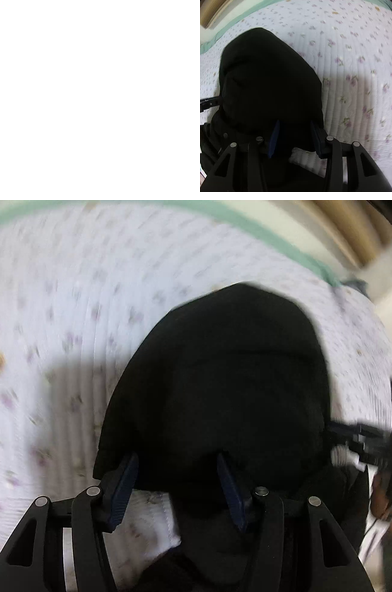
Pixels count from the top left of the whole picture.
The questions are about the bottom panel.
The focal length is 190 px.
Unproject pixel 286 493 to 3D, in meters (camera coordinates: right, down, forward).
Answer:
(0.078, 0.080, 0.128)

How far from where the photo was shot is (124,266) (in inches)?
5.87

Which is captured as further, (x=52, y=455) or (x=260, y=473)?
(x=260, y=473)

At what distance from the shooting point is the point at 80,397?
107mm

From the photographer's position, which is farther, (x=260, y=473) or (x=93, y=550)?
(x=260, y=473)

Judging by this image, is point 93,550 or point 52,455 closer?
point 93,550

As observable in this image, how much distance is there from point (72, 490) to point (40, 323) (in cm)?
13.1

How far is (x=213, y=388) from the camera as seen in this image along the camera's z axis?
4.60 inches

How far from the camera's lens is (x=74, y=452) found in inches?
3.74

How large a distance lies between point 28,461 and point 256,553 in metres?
0.134

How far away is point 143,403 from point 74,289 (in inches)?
5.08

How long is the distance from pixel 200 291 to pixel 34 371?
17.4 centimetres

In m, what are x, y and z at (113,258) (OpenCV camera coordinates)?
(-0.084, -0.150, 0.146)

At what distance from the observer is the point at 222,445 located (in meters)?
0.115

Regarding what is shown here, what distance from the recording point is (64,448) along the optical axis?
9.3 cm

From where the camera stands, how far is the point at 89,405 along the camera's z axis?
108 millimetres

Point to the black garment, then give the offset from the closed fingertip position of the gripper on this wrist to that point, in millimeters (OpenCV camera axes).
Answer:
(228, 387), offset (33, -46, -9)

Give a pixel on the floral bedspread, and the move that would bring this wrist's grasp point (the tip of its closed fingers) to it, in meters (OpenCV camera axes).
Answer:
(32,336), offset (-0.115, -0.090, -0.030)

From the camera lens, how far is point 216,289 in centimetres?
19.0
